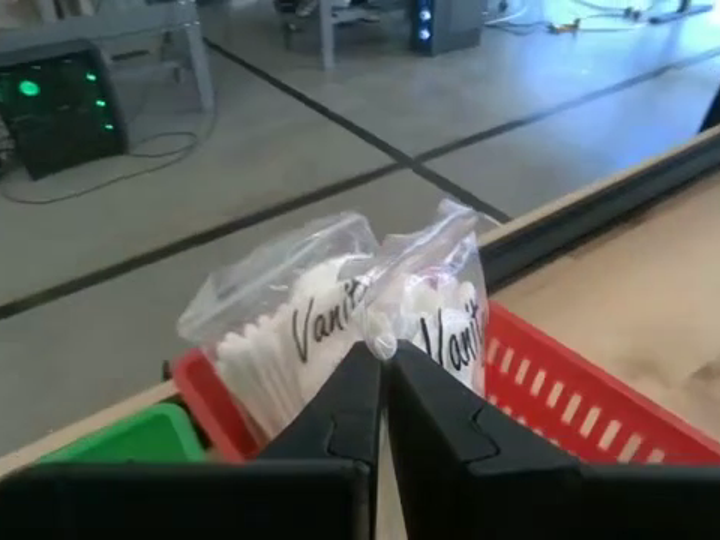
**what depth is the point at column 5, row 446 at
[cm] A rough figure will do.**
Maybe 117 cm.

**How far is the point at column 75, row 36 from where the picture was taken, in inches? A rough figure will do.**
It's about 90 in away.

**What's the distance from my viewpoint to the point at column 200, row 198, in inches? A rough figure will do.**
It's about 81 in away.

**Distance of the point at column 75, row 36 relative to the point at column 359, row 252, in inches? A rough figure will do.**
Estimated: 108 in.

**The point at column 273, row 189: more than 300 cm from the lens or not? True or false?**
false

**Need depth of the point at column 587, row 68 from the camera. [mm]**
Close to 3133 mm.

